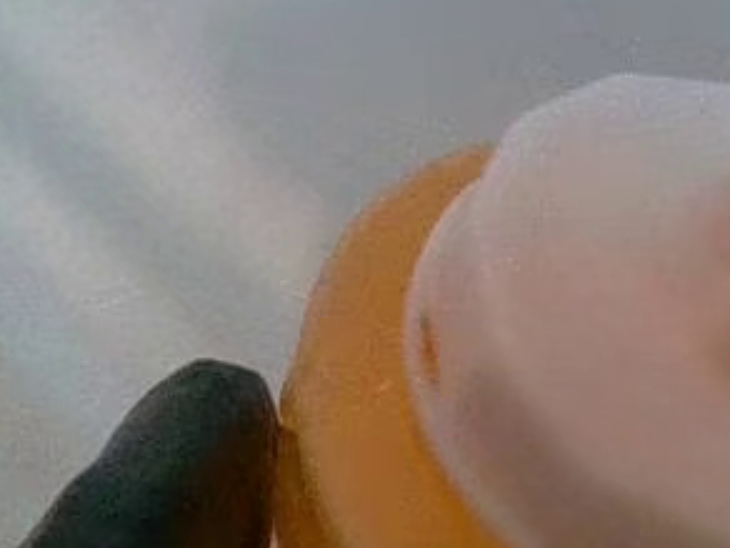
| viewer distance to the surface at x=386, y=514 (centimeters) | 6.9 |
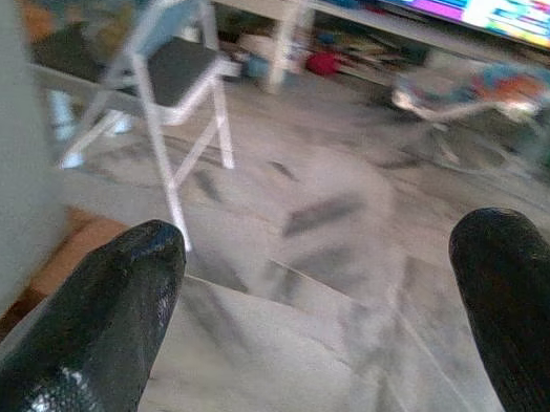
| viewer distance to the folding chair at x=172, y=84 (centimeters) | 94.5 |
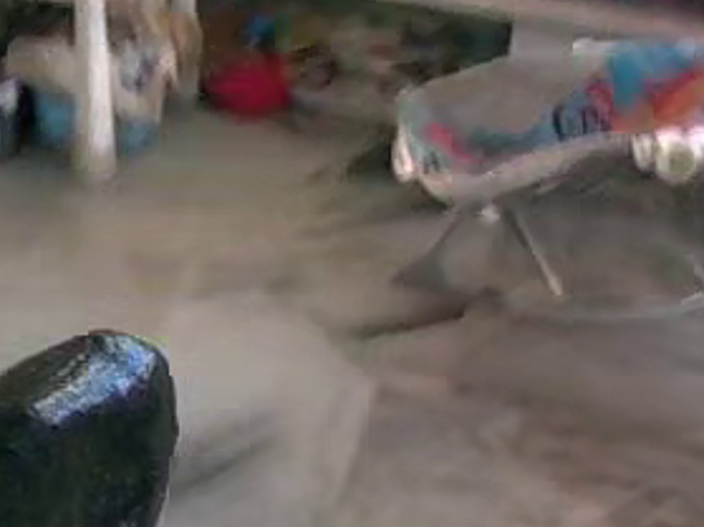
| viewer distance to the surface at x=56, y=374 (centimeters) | 8.8 |
